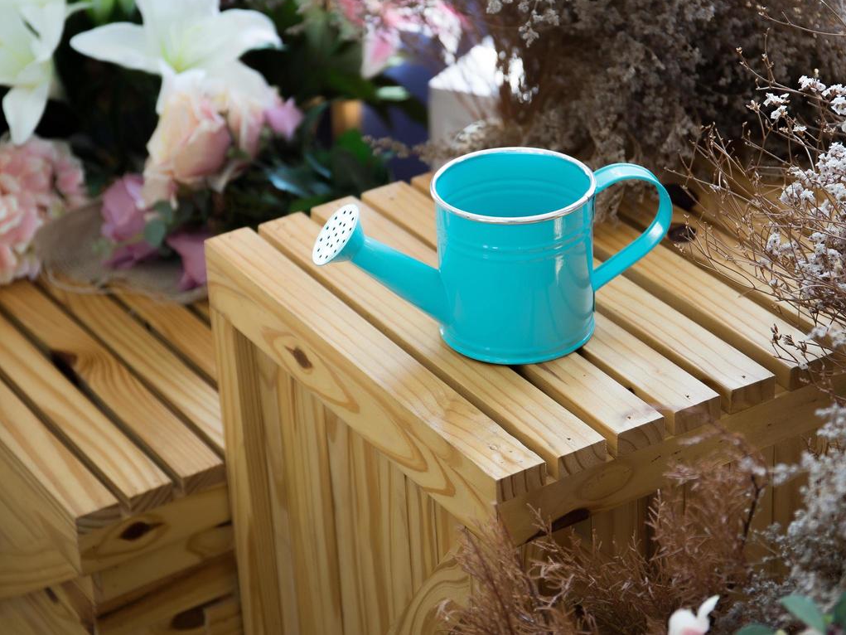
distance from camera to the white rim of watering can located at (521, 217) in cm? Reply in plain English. Estimated at 94.6 centimetres.
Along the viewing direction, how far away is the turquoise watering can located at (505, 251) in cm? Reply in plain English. I'd estimate 94.7 centimetres.
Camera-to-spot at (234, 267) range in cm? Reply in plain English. About 107.7 centimetres.
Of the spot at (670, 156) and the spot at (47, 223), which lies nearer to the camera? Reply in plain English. The spot at (670, 156) is in front.
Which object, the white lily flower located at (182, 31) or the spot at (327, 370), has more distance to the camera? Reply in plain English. It would be the white lily flower located at (182, 31).
